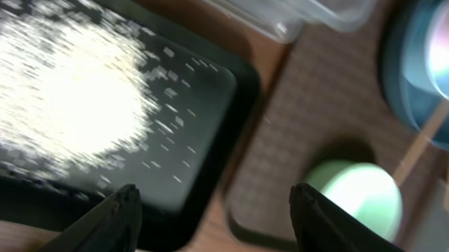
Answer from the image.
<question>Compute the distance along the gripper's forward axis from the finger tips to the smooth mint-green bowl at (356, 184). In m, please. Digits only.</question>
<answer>0.186</answer>
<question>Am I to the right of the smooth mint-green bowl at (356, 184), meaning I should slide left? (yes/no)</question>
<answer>no</answer>
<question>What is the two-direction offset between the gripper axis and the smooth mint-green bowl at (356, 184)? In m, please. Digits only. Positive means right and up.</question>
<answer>[0.178, -0.169]</answer>
